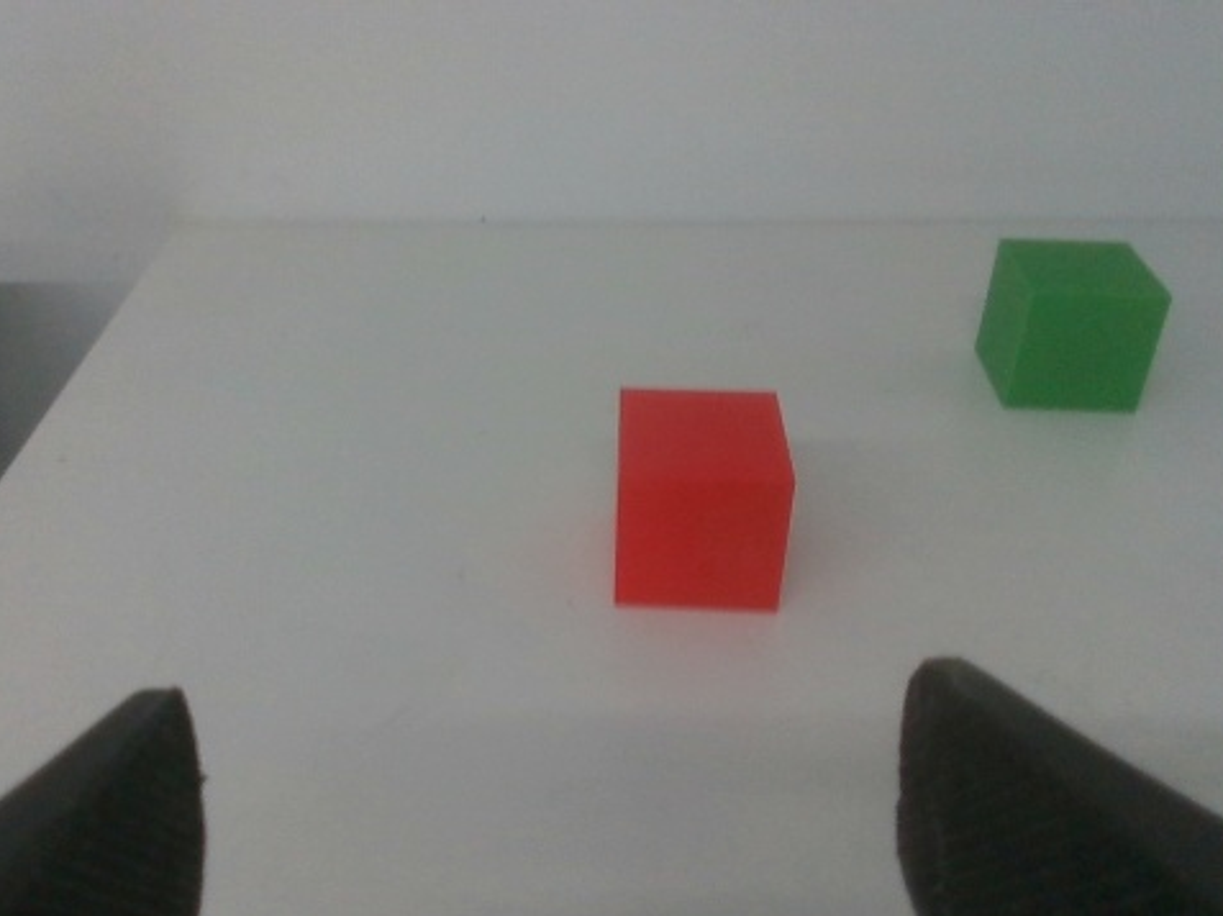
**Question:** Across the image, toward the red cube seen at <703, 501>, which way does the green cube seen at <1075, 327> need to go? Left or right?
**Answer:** Left.

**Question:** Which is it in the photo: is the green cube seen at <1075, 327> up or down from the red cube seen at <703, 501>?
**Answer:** Up.

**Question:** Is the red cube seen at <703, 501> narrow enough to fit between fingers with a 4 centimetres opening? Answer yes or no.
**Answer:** No.

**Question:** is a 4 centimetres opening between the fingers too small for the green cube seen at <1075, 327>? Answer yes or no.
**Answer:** Yes.

